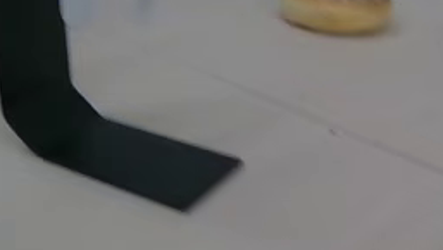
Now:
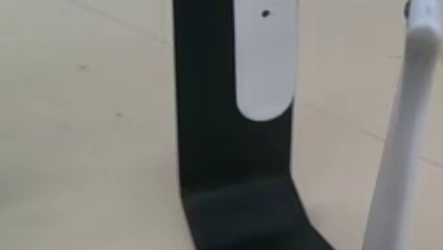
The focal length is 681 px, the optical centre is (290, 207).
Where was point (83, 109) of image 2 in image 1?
out of view
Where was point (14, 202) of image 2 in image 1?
out of view
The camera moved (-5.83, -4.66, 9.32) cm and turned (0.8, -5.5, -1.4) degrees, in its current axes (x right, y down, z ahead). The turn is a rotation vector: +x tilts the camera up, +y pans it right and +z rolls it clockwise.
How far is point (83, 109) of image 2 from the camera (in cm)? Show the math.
Match in image 1: out of view, so can't triangulate
Depth ≈ 38.0 cm
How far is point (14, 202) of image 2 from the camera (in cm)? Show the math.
Match in image 1: out of view, so can't triangulate
Depth ≈ 29.8 cm
